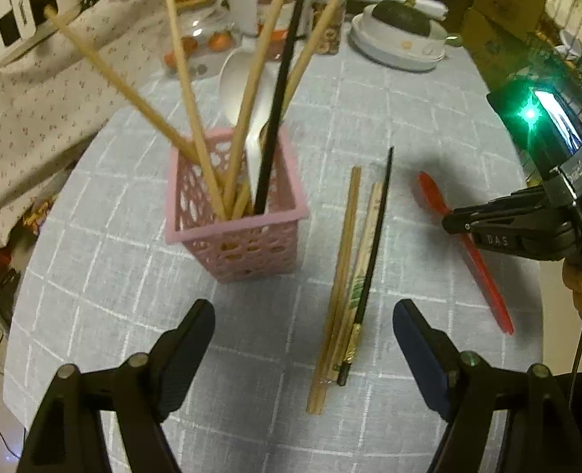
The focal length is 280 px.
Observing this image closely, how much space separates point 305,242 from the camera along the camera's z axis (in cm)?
24.2

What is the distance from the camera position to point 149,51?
1.452ft

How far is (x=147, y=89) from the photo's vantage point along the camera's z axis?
344 millimetres

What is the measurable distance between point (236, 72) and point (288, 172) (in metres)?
0.067

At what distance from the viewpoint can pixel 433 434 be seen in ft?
0.543

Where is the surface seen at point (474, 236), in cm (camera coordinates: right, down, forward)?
(12.6, 0.1, 15.8)

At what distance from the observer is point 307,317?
0.703 ft

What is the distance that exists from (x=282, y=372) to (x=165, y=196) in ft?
0.659

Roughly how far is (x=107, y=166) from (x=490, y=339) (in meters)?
0.467

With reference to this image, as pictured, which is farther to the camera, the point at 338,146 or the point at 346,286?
the point at 338,146

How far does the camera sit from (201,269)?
0.754ft

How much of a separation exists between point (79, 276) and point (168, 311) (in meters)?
0.117

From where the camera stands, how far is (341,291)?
222mm

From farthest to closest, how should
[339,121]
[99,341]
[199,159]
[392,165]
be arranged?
1. [339,121]
2. [392,165]
3. [99,341]
4. [199,159]

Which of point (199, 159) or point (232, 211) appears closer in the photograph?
point (199, 159)

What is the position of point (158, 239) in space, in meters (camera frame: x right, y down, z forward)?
(-0.127, 0.003, 0.241)

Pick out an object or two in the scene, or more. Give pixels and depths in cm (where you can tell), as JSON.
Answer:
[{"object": "pink perforated basket", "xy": [237, 223], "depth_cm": 13.9}, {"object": "floral cloth", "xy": [24, 107]}]

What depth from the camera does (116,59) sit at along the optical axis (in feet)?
1.319
